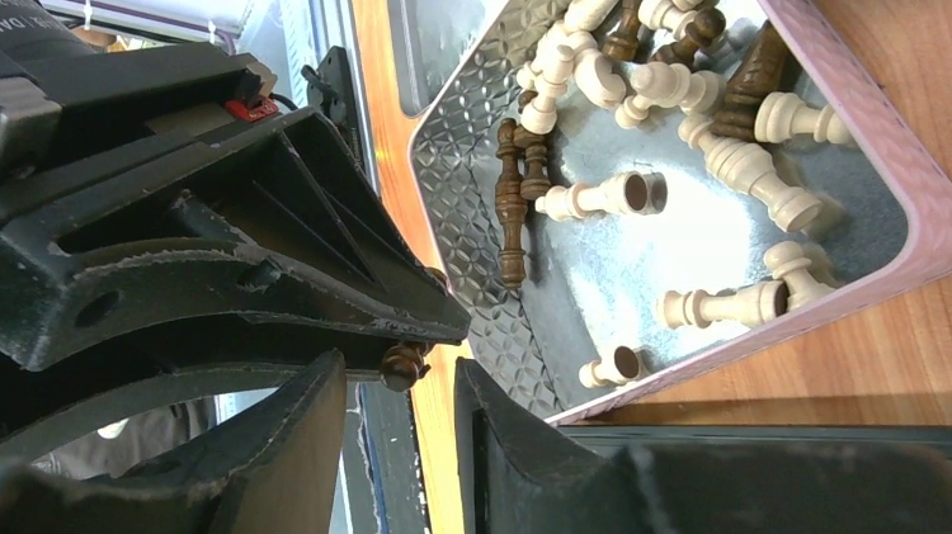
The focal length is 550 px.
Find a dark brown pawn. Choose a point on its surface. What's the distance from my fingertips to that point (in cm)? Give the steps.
Where the fingertips would meet: pixel (397, 364), depth ≈ 14.9 cm
Dark brown pawn: pixel (755, 79), depth ≈ 18.2 cm
Forward = object depth - fingertip depth = 18.2 - 14.9 = 3.3 cm
Right of the fingertips ≈ 11.9 cm
Down from the fingertips ≈ -9.2 cm
Distance = √(forward² + right² + down²) = √(3.3² + 11.9² + (-9.2)²) = 15.4 cm
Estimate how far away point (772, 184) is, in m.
0.182
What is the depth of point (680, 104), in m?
0.208
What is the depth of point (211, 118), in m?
0.126
